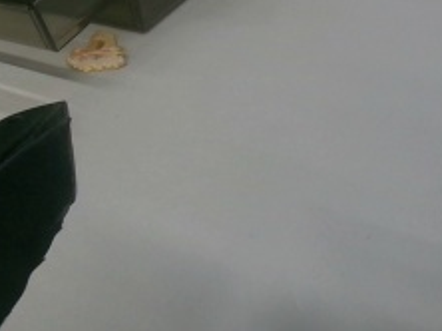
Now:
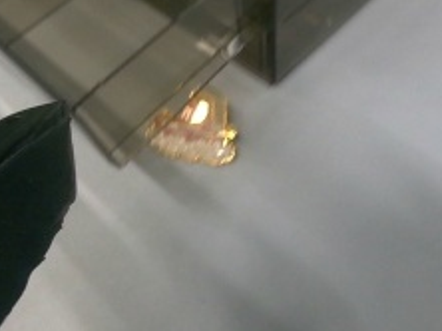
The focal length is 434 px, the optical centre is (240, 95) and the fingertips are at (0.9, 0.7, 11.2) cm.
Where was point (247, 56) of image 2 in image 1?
[121, 23]
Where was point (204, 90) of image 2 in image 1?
[97, 34]
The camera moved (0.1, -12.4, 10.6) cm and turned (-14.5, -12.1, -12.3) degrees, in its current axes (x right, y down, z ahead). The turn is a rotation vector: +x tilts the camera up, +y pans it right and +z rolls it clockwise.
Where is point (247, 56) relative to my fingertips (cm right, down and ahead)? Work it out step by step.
Same point in image 1: (121, 23)
Lens distortion: small
With the camera's turn undone = (121, 23) rotated by (14.5, 12.1, 12.3) degrees = (240, -108)
Parallax in y = -108 - 56 = -164 px
Pixels from centre = -108 - 95 = -203 px
Depth = (focal length * move down - pixels from centre * move ahead) / parallax = (434 * (-12.4) - (-203) * 10.6) / (-164) = (-5381.6 - (-2151.8)) / (-164) = -3229.8 / (-164) = 19.7 cm
Right of the camera = (x - centre x) * depth / focal length = (247 - 240) * 19.7 / 434 = 0.3 cm
Down from the camera = (y - centre y) * depth / focal length = (56 - 95) * 19.7 / 434 = -1.8 cm
Offset = (right, down, depth) - fingertips = (0.3, -1.8, 19.7) - (0.9, 0.7, 11.2) = (-0.6, -2.5, 8.5) cm
Between the fingers? no
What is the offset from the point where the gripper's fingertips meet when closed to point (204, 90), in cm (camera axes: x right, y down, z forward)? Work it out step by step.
Same point in image 1: (97, 34)
Lens distortion: small
With the camera's turn undone = (97, 34) rotated by (14.5, 12.1, 12.3) degrees = (215, -100)
Parallax in y = -100 - 90 = -190 px
Pixels from centre = -100 - 95 = -195 px
Depth = (focal length * move down - pixels from centre * move ahead) / parallax = (434 * (-12.4) - (-195) * 10.6) / (-190) = (-5381.6 - (-2067)) / (-190) = -3314.6 / (-190) = 17.4 cm
Right of the camera = (x - centre x) * depth / focal length = (204 - 240) * 17.4 / 434 = -1.4 cm
Down from the camera = (y - centre y) * depth / focal length = (90 - 95) * 17.4 / 434 = -0.2 cm
Offset = (right, down, depth) - fingertips = (-1.4, -0.2, 17.4) - (0.9, 0.7, 11.2) = (-2.3, -0.9, 6.2) cm
Between the fingers? no
